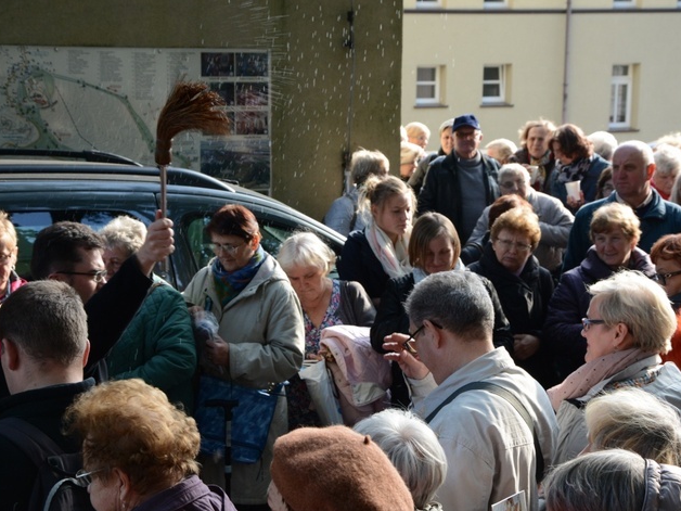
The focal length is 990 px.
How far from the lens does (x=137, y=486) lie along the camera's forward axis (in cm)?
274

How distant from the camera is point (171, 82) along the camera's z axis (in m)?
9.52

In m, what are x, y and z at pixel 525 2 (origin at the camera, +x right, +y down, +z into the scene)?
(5.85, -7.99, 31.49)

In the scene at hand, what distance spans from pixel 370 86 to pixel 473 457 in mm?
7319

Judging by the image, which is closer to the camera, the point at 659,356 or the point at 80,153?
the point at 659,356

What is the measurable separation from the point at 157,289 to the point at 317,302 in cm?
120

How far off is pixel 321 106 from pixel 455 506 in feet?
23.5

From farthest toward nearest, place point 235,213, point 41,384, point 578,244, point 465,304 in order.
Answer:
point 578,244 > point 235,213 > point 465,304 > point 41,384

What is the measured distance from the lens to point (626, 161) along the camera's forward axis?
690 cm

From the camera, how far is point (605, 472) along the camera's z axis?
8.20 ft

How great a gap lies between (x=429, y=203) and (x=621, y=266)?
2656 mm

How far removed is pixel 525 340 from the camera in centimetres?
566

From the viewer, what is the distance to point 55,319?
3.10 meters

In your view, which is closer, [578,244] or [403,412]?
[403,412]

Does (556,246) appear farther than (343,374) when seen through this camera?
Yes

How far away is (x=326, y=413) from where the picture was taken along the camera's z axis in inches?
197

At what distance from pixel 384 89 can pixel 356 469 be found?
8248 millimetres

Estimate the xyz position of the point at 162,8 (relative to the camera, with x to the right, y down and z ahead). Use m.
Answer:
(-1.70, -2.36, 9.47)

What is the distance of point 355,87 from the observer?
1023 cm

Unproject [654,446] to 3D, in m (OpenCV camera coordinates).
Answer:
(0.95, 0.58, 3.03)

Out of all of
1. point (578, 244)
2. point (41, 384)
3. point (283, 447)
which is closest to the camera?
point (283, 447)

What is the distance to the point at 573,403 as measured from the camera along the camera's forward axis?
4.09 metres

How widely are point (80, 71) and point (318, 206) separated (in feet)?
8.89
